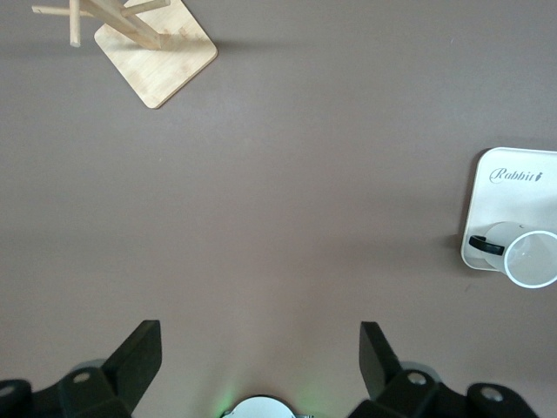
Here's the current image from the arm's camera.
The estimated depth of the surface at 309,175 from the camera is 24.1 inches.
Along the camera's viewing axis, the surface at 344,233 is 24.7 inches out.
Along the camera's viewing axis, the surface at 519,48 is 21.7 inches out.
From the lens, the surface at 205,293 is about 26.3 inches away.
Relative to the camera, the surface at 193,242 sits at a depth of 25.6 inches.
The z-distance from the camera to the surface at 130,161 is 24.7 inches.
